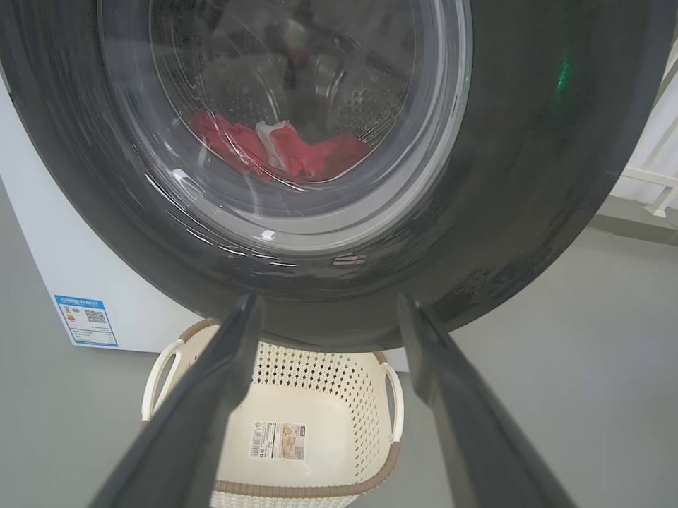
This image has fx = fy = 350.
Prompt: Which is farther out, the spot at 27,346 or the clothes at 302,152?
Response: the spot at 27,346

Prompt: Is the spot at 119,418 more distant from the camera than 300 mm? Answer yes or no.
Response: yes

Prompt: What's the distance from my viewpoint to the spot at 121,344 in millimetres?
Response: 550 mm

